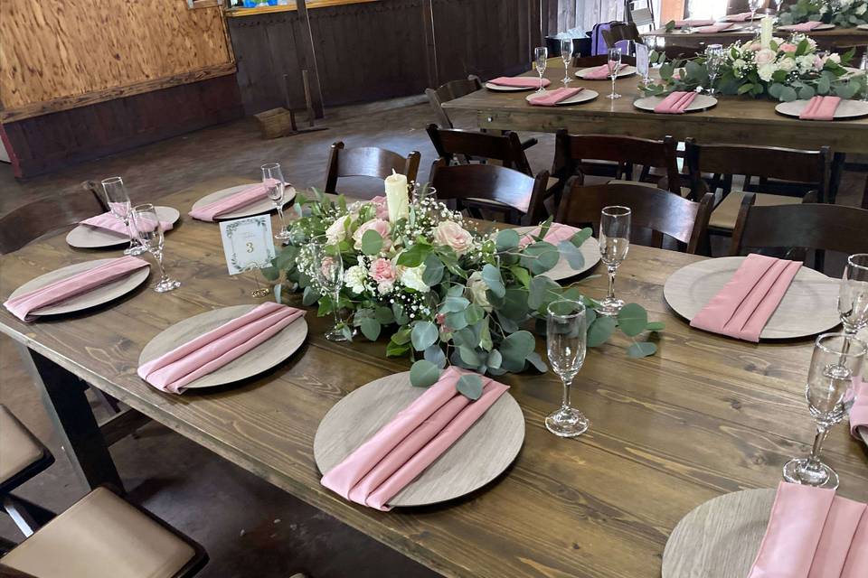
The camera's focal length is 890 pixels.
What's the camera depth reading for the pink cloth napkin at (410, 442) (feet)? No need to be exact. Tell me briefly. About 5 feet from the camera.
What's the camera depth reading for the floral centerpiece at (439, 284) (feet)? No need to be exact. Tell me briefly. About 5 feet from the camera.
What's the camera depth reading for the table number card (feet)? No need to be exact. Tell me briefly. About 6 feet from the camera.
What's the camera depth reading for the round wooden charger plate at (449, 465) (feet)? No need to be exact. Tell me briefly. About 5 feet from the camera.
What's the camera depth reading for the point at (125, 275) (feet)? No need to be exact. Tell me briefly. About 7 feet from the camera.
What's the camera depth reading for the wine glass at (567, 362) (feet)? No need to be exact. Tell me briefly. About 5 feet from the camera.
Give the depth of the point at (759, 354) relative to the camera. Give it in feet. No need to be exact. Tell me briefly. Roughly 5 feet from the viewpoint.
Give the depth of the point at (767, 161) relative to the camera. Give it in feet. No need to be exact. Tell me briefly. The depth is 8 feet.
